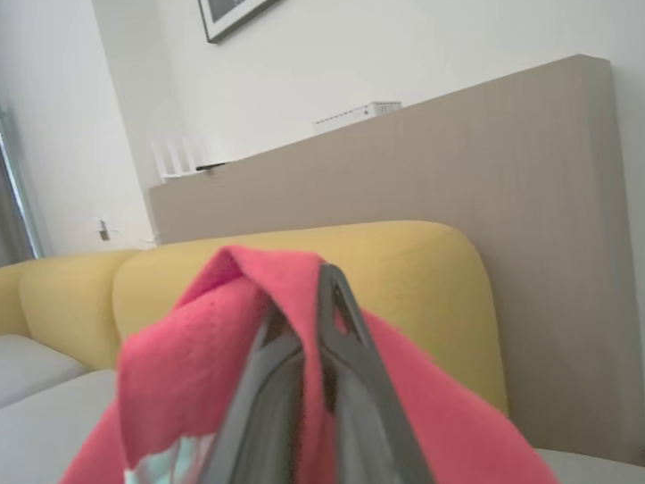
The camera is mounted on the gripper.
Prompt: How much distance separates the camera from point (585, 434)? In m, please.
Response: Looking through the camera, point (585, 434) is about 0.800m away.

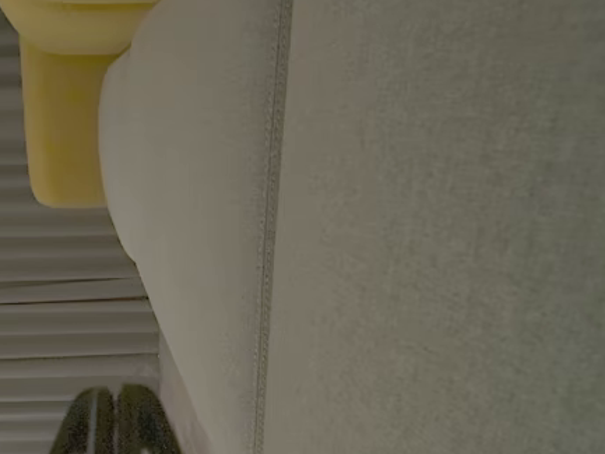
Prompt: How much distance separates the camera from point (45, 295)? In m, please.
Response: Looking through the camera, point (45, 295) is about 3.628m away.

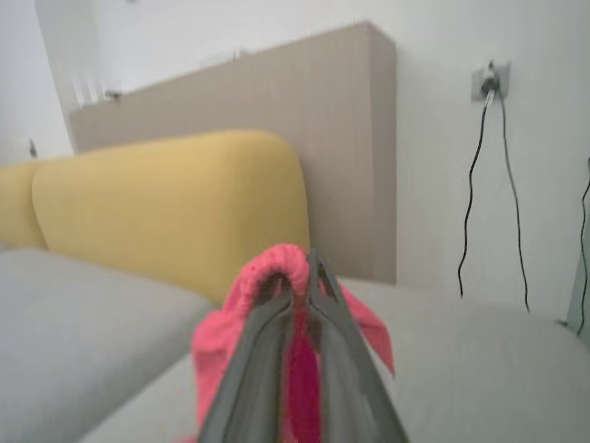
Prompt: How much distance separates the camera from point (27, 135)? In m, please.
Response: Looking through the camera, point (27, 135) is about 1.740m away.

